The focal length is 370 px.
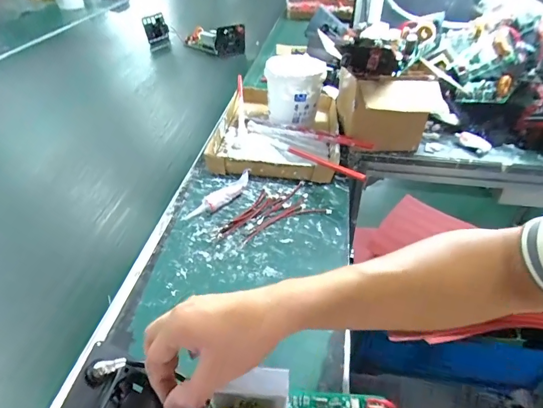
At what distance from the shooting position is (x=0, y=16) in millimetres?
1758

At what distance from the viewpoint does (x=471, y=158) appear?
2.251 feet

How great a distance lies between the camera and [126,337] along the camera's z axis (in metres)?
0.408

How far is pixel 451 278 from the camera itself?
12.87 inches

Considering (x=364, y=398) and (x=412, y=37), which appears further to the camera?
(x=412, y=37)

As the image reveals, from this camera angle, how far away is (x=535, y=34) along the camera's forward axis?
0.759 m

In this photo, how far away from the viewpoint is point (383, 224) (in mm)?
1185

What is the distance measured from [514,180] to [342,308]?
586 mm

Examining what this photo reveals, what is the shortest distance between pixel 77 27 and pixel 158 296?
2.139 metres

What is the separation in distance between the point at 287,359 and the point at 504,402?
33.0cm

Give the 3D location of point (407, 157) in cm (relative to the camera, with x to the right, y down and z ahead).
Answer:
(26.1, -9.0, 71.0)

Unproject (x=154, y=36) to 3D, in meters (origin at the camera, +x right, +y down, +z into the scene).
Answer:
(-0.446, -0.636, 1.408)

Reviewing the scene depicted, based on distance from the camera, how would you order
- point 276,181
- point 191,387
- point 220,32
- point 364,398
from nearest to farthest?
point 191,387 < point 364,398 < point 276,181 < point 220,32

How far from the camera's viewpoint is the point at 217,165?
2.156 ft

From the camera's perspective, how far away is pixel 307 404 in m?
0.360

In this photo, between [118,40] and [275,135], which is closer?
[275,135]

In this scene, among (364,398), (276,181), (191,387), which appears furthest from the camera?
(276,181)

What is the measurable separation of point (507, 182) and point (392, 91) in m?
0.313

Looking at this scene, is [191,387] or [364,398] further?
[364,398]

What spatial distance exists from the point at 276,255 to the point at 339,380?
0.183 metres

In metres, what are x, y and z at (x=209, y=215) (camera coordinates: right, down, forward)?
(-0.096, 0.018, 0.570)

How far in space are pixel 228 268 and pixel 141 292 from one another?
11.2cm

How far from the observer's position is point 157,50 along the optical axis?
132.3 cm
